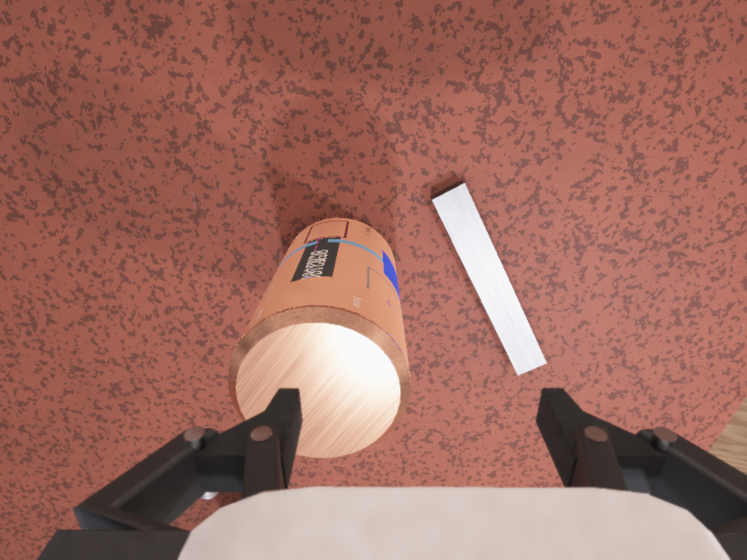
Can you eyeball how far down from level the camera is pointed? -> around 67 degrees
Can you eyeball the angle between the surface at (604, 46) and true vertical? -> around 90 degrees
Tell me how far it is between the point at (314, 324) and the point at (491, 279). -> around 14.7 centimetres
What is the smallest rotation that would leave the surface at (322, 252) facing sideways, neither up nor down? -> around 0 degrees
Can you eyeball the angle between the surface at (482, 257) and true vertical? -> around 90 degrees
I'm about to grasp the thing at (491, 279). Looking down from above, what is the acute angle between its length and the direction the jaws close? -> around 62 degrees
